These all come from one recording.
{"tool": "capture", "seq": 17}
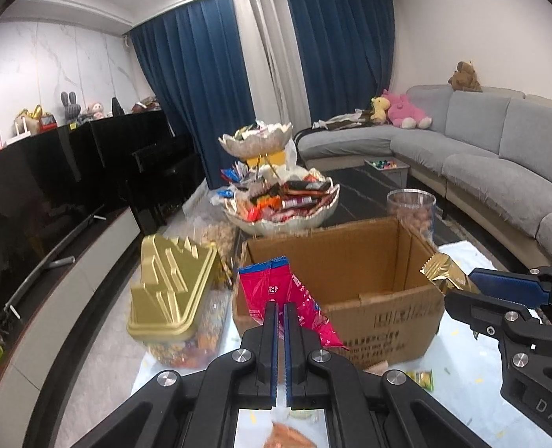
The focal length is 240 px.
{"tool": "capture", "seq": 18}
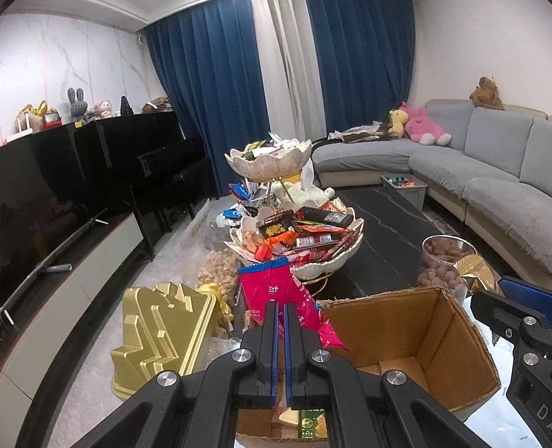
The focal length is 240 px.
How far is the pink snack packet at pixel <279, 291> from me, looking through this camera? 13 cm
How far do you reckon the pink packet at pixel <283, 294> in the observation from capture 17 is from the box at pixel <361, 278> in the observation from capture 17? 28 cm
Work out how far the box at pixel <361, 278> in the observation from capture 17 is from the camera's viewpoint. 36 cm
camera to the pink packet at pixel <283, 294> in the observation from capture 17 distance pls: 13 cm
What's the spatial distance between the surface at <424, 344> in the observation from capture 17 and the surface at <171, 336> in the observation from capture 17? 34 cm
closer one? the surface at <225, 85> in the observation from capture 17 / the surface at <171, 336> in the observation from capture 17 the surface at <171, 336> in the observation from capture 17
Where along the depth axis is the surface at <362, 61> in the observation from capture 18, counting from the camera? 204 cm
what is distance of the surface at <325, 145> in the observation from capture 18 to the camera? 197 cm
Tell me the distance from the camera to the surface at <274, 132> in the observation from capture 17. 54 cm
